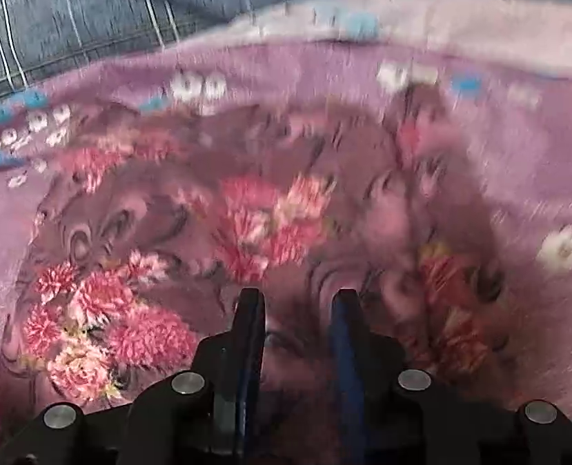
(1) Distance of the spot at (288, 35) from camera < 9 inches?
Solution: nope
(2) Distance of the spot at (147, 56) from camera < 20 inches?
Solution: yep
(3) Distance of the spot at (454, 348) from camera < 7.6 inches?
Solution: yep
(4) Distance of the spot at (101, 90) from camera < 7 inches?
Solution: nope
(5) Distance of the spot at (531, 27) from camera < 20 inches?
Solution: yep
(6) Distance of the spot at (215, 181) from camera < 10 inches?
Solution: yep
